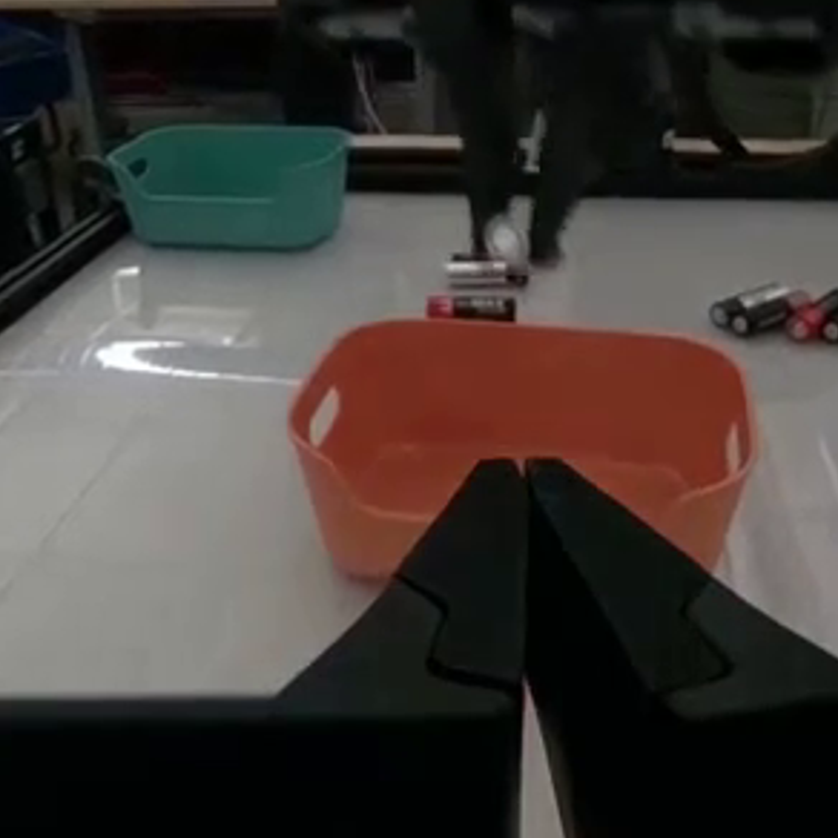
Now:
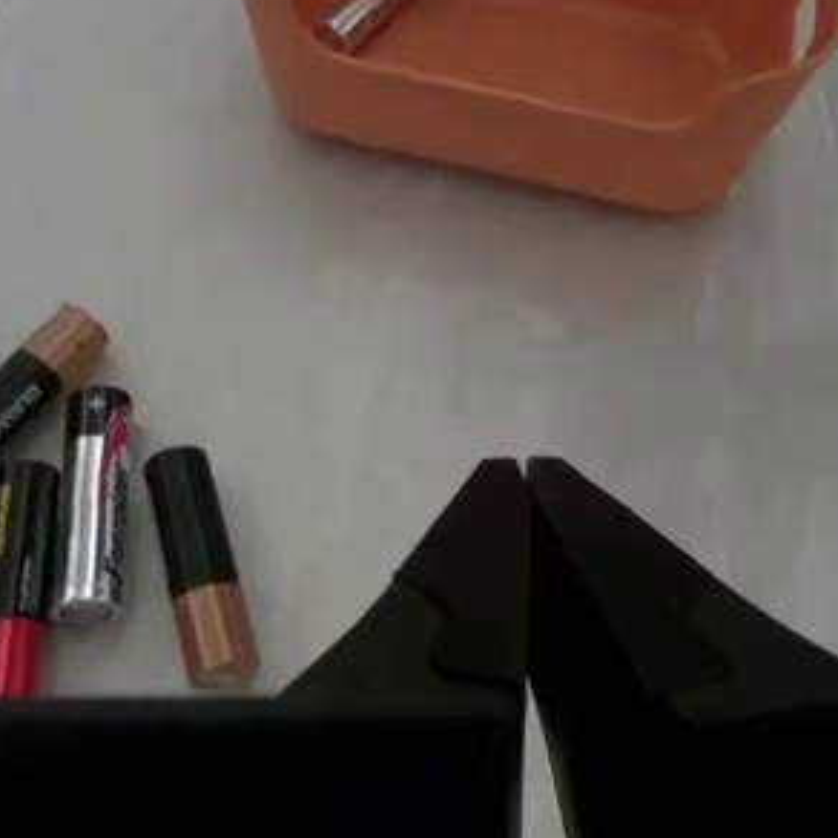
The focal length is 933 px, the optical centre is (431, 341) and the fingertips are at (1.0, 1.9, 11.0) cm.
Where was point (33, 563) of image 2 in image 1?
out of view
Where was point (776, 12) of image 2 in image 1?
[713, 445]
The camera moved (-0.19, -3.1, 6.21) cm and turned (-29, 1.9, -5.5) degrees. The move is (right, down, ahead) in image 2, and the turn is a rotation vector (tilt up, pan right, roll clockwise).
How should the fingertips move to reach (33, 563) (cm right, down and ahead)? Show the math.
Match in image 1: out of view, so can't triangulate
Depth ≈ 17.9 cm
Right of the camera = (x - centre x) × depth / focal length = (33 - 431) × 17.9 / 933 = -7.6 cm
Down from the camera = (y - centre y) × depth / focal length = (563 - 341) × 17.9 / 933 = 4.3 cm
From the fingertips = (right, down, depth) - fingertips = (-7.6, 4.3, 17.9) - (1.0, 1.9, 11.0) = (-8.6, 2.4, 6.9) cm
Would the fingertips close on that exact spot? no
